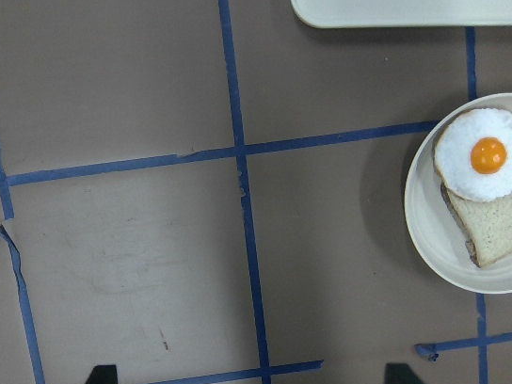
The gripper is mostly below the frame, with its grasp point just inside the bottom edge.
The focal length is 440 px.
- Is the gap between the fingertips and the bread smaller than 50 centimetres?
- yep
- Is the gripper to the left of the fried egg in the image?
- yep
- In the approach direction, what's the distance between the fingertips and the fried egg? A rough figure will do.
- about 27 centimetres
